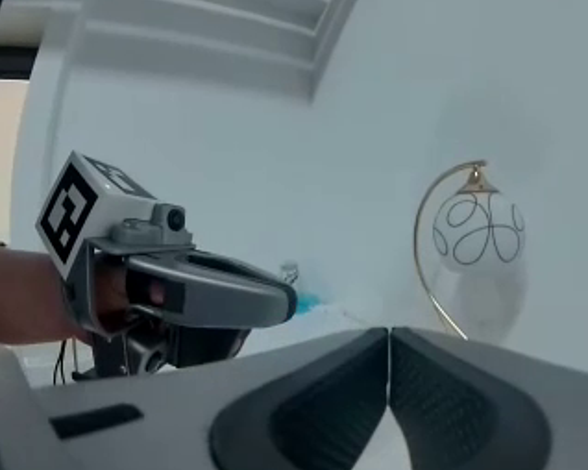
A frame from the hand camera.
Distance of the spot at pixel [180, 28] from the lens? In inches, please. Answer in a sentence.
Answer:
I'd estimate 32.8 inches.
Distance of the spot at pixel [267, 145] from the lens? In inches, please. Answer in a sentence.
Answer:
I'd estimate 40.5 inches.
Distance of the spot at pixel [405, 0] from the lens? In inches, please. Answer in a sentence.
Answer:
I'd estimate 22.1 inches.
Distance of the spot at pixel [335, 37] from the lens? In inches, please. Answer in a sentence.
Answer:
I'd estimate 34.7 inches.
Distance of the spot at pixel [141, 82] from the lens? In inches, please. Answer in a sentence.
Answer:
I'd estimate 32.9 inches.
